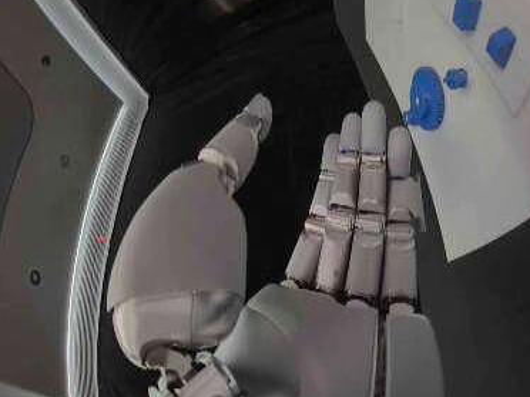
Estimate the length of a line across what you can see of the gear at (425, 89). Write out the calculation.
True size ≈ 5.7 cm
Edge pixels: (425, 67), (425, 130)
Size in the image = 130 − 67 = 63 px
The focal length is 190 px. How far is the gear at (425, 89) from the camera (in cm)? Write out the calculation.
Depth = focal length × true size / size in the image = 190 × 5.7 / 63 = 17.2 cm
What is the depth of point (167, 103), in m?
1.194
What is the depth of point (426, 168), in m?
0.214
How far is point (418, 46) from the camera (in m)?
0.171
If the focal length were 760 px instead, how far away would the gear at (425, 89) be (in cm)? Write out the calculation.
Depth = focal length × true size / size in the image = 760 × 5.7 / 63 = 68.8 cm
